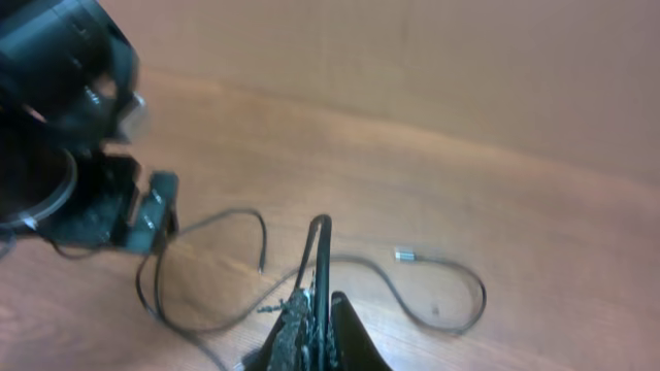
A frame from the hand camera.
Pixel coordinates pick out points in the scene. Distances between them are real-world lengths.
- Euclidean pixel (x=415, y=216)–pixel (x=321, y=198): 0.16 m
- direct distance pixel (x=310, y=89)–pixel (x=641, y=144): 0.60 m
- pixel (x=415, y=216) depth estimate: 0.56 m
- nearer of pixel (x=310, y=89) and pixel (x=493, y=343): pixel (x=493, y=343)
